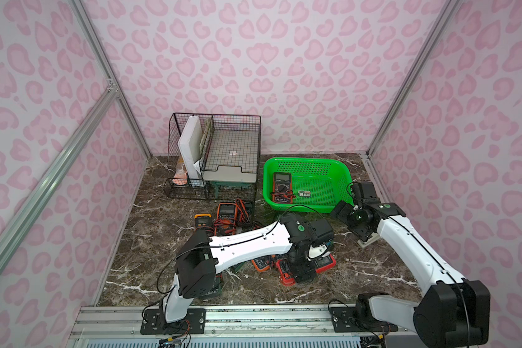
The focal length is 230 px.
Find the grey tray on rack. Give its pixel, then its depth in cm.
(228, 152), 108.1 cm
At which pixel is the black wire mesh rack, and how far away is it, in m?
(211, 156), 1.064 m
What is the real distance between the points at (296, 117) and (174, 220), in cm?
72.7
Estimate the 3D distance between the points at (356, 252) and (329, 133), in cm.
58.2
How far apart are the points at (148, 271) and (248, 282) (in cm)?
36.9
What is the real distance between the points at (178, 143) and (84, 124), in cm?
30.9
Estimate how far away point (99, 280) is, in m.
0.882
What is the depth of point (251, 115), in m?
1.060
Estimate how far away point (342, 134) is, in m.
1.188
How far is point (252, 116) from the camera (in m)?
1.055
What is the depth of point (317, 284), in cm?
82.4
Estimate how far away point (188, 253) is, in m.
0.486
